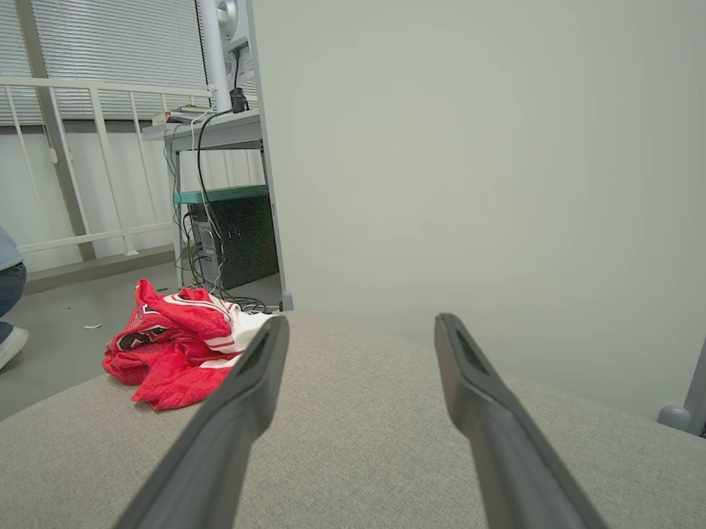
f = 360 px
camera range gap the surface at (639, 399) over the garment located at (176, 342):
121 mm
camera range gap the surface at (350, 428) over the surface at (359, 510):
81 mm
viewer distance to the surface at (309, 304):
1080 mm
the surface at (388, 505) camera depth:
241 mm
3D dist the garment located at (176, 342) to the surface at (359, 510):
304 mm
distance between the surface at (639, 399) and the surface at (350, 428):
527 mm
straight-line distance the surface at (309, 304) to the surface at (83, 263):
1860 mm
